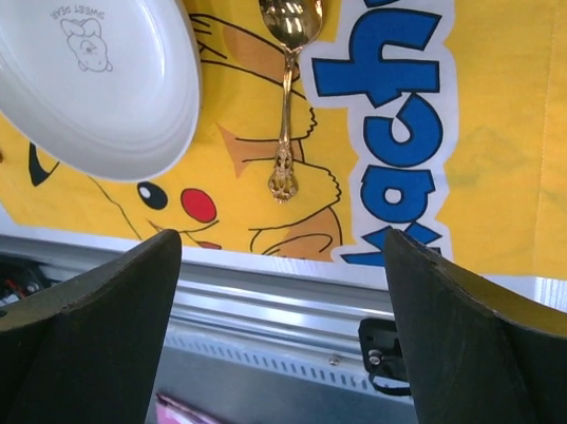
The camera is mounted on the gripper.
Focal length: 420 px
1. how far ahead along the gripper direction is the white plate at <74, 37>
Report lengths in cm.
16.9
2. The white plate at <74, 37> sideways from the fingers: how far in cm? Count right as positive.
-14.1
